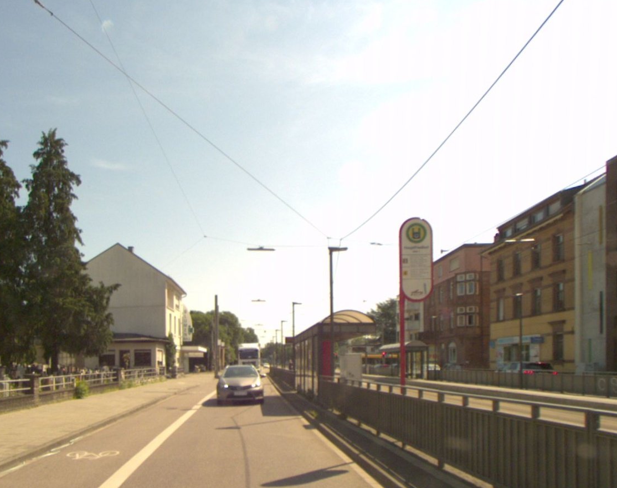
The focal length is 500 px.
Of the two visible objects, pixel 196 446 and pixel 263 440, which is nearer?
pixel 196 446

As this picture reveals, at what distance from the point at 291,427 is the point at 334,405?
153cm

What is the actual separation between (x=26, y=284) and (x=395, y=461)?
91.4 feet

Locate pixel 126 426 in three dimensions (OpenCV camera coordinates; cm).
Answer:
(-491, 477, 1237)

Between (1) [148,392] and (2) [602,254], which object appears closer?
(1) [148,392]

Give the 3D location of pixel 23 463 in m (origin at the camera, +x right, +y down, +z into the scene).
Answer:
(-4.60, 3.42, 7.01)

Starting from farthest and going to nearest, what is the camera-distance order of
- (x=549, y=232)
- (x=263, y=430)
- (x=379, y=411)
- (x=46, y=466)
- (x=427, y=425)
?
1. (x=549, y=232)
2. (x=263, y=430)
3. (x=379, y=411)
4. (x=46, y=466)
5. (x=427, y=425)

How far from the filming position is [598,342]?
3717 cm

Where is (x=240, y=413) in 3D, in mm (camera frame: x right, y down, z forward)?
(-2116, 5168, 14829)

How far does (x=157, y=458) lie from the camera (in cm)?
789

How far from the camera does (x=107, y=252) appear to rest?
51704 mm

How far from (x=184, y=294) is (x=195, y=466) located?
180 ft

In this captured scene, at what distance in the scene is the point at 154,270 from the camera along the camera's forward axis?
166 feet

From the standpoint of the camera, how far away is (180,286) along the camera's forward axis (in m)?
55.2

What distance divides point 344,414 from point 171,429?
4.26m

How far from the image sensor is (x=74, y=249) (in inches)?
1115

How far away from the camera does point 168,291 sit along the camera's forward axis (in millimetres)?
50078

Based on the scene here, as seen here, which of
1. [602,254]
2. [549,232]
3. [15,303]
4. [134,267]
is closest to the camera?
[15,303]

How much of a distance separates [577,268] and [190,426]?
3549 centimetres

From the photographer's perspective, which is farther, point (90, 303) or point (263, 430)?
point (90, 303)

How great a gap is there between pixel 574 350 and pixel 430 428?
123 ft

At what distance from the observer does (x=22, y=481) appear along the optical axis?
6.16 metres

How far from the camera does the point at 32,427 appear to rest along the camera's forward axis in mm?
10697
